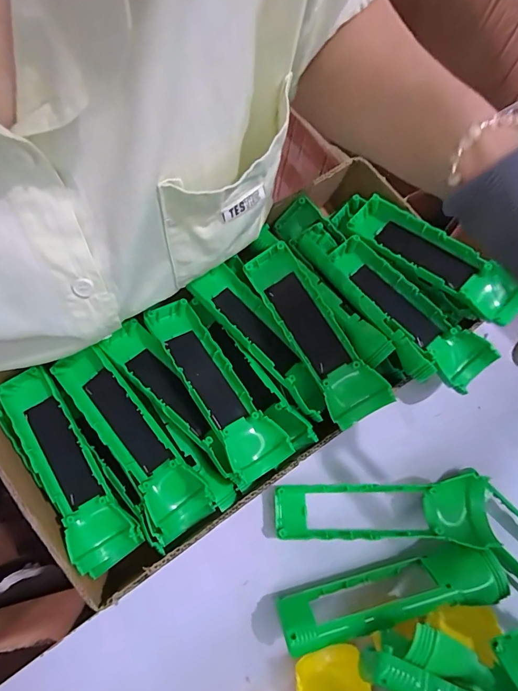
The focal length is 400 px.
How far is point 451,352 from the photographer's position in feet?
1.169

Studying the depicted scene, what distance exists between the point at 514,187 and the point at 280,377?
19.7cm

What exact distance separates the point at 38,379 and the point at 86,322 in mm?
122

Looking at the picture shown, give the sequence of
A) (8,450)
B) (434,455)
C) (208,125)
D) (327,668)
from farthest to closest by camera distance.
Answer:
(434,455), (8,450), (327,668), (208,125)

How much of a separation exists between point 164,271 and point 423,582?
1.005 feet

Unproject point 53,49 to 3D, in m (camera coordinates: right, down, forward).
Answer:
(-0.074, -0.105, 0.152)

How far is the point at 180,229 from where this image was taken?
0.806 ft

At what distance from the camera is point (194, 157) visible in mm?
225

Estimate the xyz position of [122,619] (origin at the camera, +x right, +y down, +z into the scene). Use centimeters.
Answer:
(-10.6, 21.5, 28.8)

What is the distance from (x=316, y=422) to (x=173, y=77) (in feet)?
0.807

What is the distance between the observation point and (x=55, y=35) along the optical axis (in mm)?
150

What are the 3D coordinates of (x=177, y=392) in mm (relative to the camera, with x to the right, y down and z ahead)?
(-71, 42, 343)

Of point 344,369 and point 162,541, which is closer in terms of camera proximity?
point 162,541

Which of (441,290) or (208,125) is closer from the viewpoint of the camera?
(208,125)

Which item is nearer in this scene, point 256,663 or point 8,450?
point 256,663

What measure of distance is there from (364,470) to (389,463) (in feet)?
0.078

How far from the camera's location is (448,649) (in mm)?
234

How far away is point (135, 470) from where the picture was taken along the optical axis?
0.309 m

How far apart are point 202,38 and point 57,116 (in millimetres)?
72

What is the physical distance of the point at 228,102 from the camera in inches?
8.57

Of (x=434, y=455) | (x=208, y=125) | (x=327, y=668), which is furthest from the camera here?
(x=434, y=455)

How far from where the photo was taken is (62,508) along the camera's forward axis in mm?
298

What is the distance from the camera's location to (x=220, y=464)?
0.996 feet
